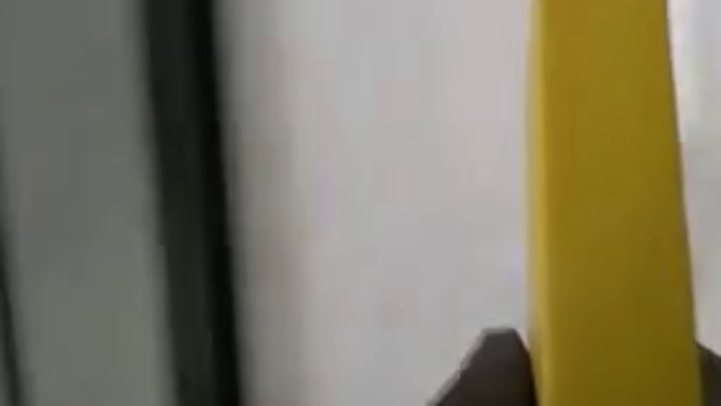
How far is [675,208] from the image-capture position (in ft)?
0.24

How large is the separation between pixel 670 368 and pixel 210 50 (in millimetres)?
243

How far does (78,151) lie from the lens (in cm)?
131.0

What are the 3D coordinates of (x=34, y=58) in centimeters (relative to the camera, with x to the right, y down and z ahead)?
(-46.6, -21.1, 132.7)

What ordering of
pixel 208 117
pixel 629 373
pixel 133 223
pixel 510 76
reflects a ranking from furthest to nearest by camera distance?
pixel 133 223, pixel 208 117, pixel 510 76, pixel 629 373

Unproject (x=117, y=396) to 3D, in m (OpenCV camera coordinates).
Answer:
(-0.363, 0.297, 1.351)

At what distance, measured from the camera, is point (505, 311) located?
247mm

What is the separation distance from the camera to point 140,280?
1288 millimetres

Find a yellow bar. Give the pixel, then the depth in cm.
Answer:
(611, 267), 7.3 cm

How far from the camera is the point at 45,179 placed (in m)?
1.36

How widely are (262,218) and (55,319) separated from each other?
1196mm

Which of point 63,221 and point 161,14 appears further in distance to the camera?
point 63,221

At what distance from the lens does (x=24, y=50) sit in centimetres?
133.9

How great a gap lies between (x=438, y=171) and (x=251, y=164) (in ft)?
0.23

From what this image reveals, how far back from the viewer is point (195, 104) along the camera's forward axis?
28.8cm

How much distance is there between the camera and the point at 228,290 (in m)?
0.30

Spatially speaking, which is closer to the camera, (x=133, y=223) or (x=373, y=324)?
(x=373, y=324)

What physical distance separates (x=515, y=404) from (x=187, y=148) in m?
0.23
